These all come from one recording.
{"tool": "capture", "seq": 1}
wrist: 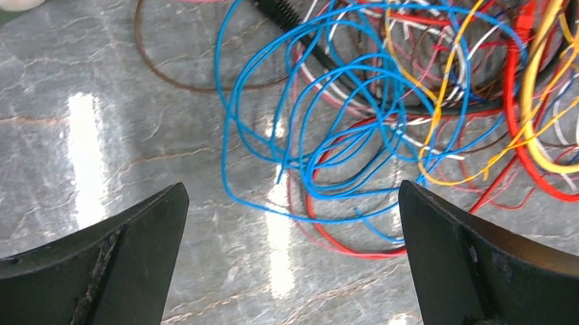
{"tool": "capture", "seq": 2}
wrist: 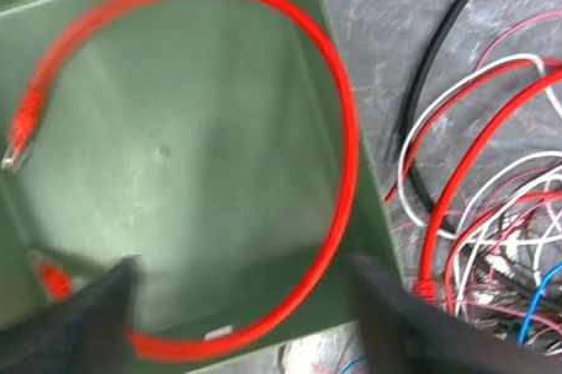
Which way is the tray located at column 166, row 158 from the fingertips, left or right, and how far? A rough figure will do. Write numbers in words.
Left by forty-one millimetres.
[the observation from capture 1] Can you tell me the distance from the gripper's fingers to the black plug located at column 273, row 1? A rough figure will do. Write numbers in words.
One hundred eight millimetres.
